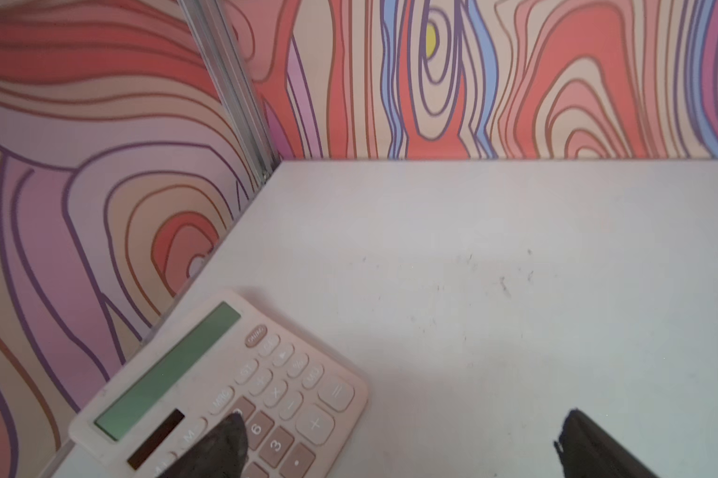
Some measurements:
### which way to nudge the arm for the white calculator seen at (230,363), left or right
Left.

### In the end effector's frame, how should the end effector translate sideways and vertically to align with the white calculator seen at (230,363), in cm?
12.1 cm left, then 7.9 cm down.

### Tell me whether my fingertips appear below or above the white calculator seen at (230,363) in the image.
Below.

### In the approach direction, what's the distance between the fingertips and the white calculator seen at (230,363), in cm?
11.0 cm.

